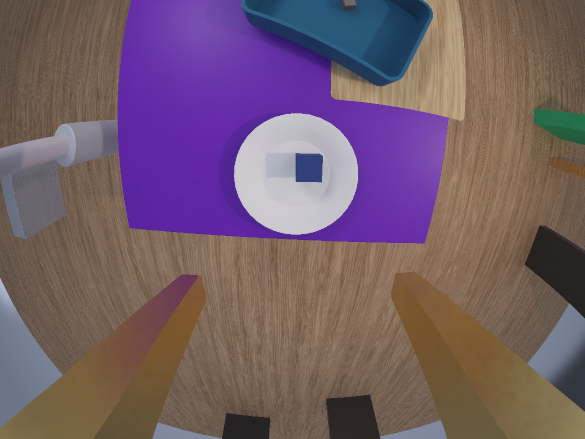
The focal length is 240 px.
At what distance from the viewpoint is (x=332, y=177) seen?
1.159 feet

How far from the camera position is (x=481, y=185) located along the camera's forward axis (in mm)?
1085

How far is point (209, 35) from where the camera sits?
27.2cm

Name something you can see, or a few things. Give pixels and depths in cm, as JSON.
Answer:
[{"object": "block", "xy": [348, 3], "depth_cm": 23.6}, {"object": "cube", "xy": [309, 167], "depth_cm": 31.4}, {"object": "plate", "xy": [276, 174], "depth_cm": 35.3}, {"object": "tray", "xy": [359, 30], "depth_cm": 26.8}]

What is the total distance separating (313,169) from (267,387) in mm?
2159

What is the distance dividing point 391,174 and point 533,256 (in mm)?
2069

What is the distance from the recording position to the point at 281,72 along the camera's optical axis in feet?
0.982

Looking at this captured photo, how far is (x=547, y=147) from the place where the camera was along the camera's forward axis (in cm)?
95.7

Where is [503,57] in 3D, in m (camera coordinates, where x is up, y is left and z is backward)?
(0.971, -1.270, -0.777)

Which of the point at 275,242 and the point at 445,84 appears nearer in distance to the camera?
the point at 445,84

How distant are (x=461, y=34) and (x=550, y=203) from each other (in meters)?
2.027

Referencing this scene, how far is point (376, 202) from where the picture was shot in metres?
0.374

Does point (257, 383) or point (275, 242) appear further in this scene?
point (257, 383)

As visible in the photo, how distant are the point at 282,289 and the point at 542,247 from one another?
81.70 inches

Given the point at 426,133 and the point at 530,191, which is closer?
the point at 426,133

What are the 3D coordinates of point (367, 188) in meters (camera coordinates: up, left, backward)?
(0.049, -0.120, -0.365)

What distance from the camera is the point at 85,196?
1101 mm

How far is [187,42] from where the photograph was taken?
0.899 ft
